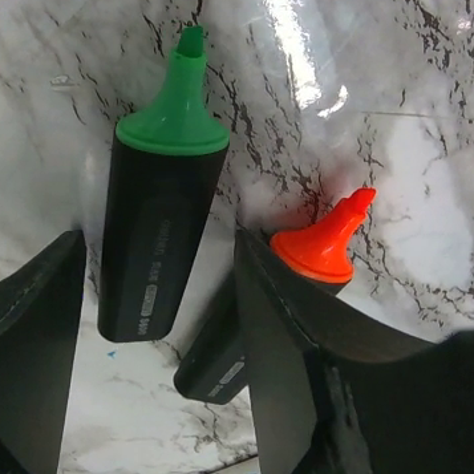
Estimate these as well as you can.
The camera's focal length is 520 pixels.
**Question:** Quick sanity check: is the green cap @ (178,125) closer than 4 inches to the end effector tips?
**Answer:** yes

